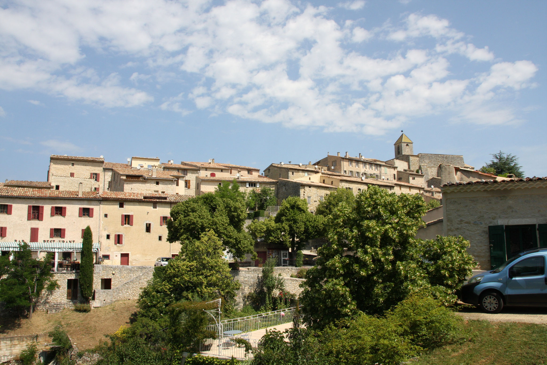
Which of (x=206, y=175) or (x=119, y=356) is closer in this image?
(x=119, y=356)

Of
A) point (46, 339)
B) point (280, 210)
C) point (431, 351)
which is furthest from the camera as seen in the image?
point (280, 210)

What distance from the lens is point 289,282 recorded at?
32625 millimetres

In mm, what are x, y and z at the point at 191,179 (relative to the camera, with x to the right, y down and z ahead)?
(-12857, -460, 58688)

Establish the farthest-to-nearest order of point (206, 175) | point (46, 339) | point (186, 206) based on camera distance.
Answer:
point (206, 175), point (186, 206), point (46, 339)

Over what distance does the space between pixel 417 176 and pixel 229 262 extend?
51098mm

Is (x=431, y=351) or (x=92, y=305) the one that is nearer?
(x=431, y=351)

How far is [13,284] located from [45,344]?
5.34 metres

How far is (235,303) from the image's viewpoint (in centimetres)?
3141

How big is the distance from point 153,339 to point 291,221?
18.8m

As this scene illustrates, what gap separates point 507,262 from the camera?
1258 centimetres

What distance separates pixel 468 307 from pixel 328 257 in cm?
540

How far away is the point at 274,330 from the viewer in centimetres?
1530

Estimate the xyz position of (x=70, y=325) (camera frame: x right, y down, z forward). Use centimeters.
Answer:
(-1571, 1109, 2903)

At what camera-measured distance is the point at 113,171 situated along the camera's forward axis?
51.7m

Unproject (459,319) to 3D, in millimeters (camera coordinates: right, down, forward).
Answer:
(5851, 4286, 11773)

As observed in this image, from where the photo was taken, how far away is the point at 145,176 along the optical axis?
46.9 meters

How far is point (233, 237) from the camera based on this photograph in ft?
108

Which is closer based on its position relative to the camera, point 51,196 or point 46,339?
point 46,339

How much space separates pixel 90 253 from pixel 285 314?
17.9 m

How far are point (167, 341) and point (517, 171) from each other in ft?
187

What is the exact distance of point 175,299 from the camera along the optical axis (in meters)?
27.6

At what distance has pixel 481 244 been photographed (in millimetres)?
15852
